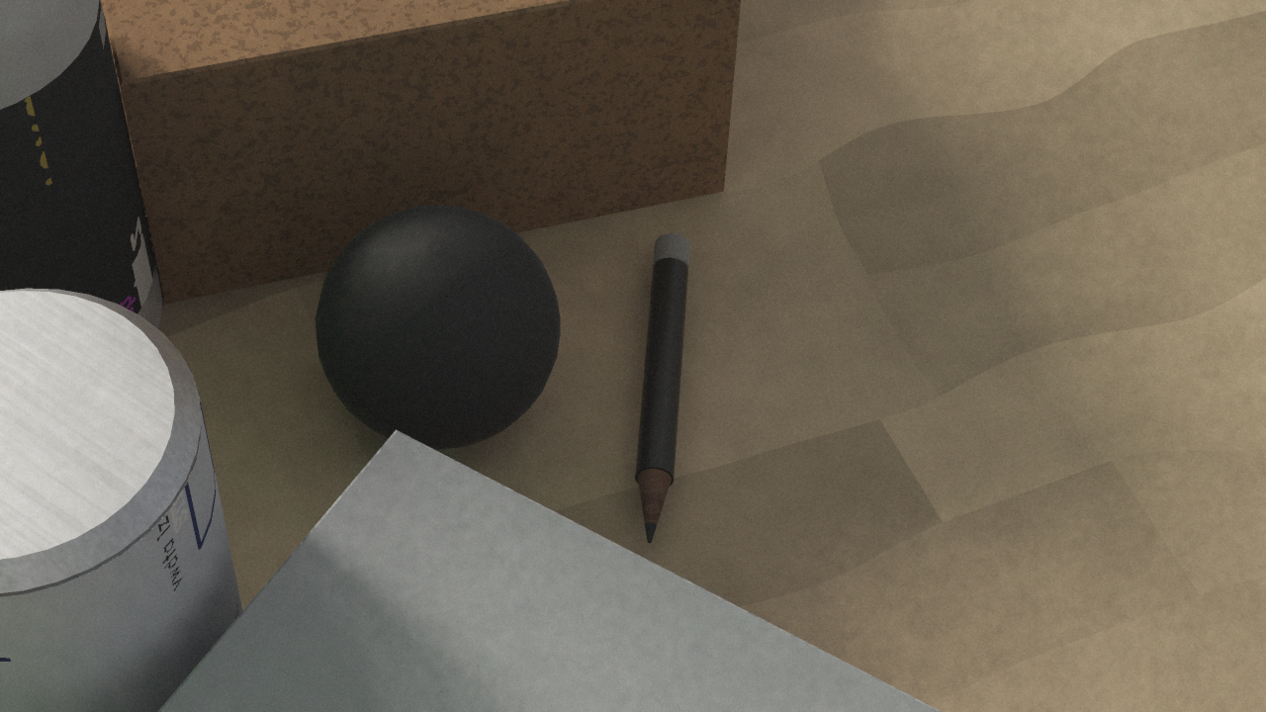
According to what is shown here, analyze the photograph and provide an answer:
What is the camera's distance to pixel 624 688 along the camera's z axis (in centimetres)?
39.0

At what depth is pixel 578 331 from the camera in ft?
1.822

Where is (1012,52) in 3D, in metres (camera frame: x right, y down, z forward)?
(0.106, -0.085, 0.623)

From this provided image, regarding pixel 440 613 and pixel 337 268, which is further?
pixel 337 268

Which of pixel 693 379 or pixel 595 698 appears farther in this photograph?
pixel 693 379

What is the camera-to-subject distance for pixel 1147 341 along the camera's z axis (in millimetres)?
559

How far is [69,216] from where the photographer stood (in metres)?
0.492

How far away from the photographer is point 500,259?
500 millimetres

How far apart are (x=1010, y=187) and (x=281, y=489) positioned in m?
0.209

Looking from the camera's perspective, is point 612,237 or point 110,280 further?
point 612,237

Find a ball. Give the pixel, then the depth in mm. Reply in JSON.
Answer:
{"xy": [438, 325], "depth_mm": 490}

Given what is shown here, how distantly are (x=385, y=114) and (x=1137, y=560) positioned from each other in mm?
205

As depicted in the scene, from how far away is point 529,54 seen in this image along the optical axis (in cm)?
52.7

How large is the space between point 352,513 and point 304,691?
38 millimetres

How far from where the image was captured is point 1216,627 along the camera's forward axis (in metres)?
0.506

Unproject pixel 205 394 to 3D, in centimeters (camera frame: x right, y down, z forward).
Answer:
(-10.4, 0.9, 54.0)

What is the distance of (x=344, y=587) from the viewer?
401 millimetres

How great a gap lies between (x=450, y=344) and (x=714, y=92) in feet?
0.357
